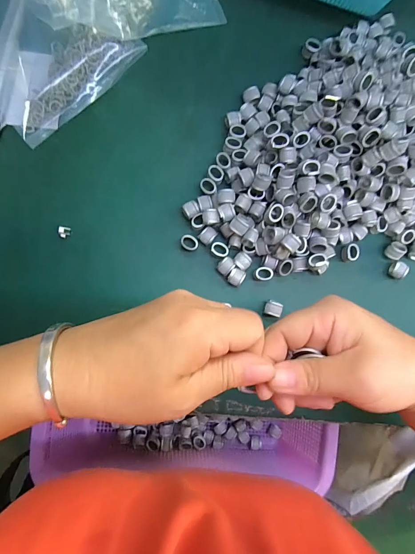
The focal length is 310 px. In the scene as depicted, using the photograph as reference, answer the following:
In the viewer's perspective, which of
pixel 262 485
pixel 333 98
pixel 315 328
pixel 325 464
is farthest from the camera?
pixel 325 464

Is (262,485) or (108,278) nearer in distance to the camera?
(262,485)

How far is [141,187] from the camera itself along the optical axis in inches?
12.11

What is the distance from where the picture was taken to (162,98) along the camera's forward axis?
1.036 feet

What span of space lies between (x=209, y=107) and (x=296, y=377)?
0.272 m

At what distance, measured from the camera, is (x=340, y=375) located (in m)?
0.178

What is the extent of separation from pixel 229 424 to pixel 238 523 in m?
0.202

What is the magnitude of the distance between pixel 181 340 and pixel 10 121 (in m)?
0.283

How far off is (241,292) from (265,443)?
22.0cm

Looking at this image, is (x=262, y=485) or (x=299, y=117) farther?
(x=299, y=117)

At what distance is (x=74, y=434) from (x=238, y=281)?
0.867 feet

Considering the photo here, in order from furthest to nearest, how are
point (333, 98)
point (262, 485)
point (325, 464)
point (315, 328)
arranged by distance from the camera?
point (325, 464) > point (333, 98) > point (262, 485) > point (315, 328)

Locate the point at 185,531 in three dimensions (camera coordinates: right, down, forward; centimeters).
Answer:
(-1.3, 14.5, 17.9)

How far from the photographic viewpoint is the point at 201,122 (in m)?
0.317

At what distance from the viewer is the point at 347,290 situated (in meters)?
0.314

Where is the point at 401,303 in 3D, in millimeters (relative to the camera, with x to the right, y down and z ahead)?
(198, 27, 321)

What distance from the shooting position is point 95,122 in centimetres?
30.8

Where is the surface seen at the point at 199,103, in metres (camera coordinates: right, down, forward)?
(-0.008, -0.176, 0.319)

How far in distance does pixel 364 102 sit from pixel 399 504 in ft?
3.881

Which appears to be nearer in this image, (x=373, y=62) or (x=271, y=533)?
(x=271, y=533)

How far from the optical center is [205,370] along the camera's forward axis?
167mm

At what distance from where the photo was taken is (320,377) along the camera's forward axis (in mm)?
181

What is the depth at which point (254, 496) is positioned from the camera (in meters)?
0.217
